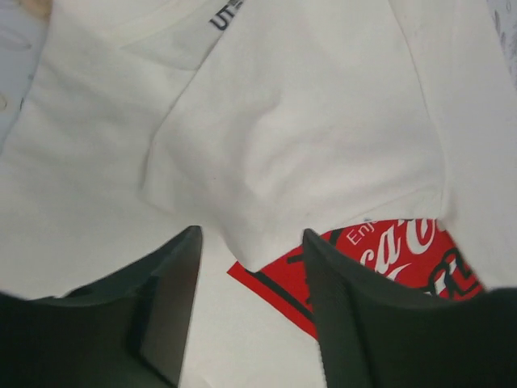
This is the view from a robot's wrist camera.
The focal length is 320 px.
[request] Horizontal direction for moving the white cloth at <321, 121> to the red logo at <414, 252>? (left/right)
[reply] Right.
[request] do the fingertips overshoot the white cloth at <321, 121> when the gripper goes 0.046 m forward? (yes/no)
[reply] No.
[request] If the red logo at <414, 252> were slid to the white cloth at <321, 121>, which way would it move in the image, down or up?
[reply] Up.
